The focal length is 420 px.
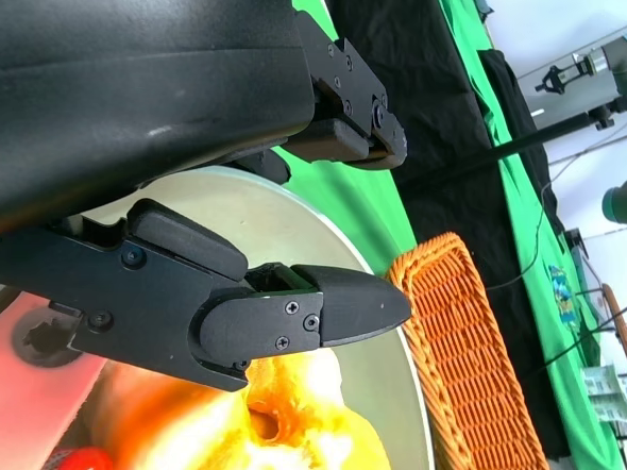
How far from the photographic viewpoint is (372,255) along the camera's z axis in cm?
42.8

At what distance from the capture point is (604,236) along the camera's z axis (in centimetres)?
163.8

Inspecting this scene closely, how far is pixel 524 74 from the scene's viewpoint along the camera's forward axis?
159.6cm

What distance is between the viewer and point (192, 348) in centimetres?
10.3

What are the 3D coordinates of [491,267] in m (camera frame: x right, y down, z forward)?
(0.345, 0.063, 0.797)

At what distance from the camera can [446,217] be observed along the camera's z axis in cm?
82.4

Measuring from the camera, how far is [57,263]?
0.267ft

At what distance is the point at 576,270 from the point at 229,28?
1.59m

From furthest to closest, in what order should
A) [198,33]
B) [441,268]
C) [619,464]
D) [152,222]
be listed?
[619,464], [441,268], [152,222], [198,33]

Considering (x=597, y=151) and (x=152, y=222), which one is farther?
(x=597, y=151)

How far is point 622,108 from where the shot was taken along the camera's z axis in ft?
2.00

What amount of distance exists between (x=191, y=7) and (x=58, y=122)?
1.25 inches

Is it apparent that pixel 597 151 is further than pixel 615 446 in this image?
Yes

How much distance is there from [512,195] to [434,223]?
15.8 cm

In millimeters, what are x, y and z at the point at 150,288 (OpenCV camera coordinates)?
(-37, 12, 94)

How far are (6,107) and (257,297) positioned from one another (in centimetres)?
6.7

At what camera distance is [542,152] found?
3.805 ft

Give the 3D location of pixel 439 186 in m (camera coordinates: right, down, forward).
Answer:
(0.247, -0.095, 0.815)

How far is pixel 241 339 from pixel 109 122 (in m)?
0.06

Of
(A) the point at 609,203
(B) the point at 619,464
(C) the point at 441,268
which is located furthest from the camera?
(A) the point at 609,203

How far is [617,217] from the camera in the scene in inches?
50.15

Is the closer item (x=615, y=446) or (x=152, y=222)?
(x=152, y=222)

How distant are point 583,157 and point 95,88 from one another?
74.65 inches
